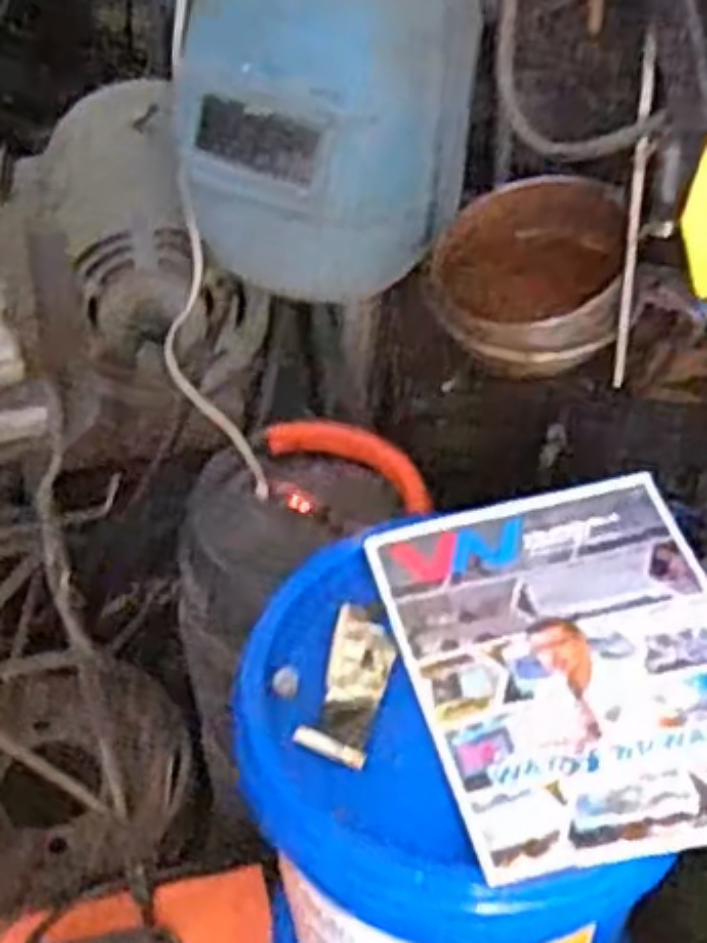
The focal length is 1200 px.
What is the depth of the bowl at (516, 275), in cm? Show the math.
Opposite edges: (534, 176), (534, 378)
Real size ≈ 14.9 cm
Size in pixels = 378 − 176 = 202 px
Depth = focal length × real size / size in pixels = 1200 × 14.9 / 202 = 88.5 cm
